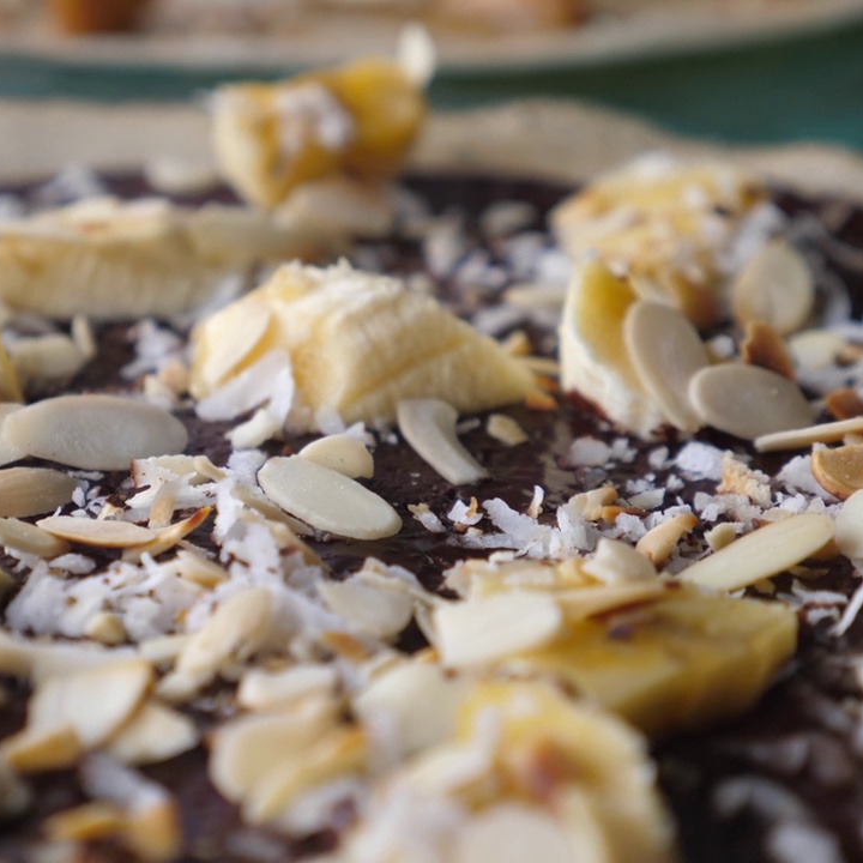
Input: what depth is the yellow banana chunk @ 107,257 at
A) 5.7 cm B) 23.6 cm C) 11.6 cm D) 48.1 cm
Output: B)
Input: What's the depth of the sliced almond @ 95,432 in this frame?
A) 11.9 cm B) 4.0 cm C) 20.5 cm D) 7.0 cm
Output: C)
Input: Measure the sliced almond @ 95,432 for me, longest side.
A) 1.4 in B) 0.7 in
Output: B)
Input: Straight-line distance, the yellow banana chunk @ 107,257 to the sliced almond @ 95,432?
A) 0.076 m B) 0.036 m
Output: B)
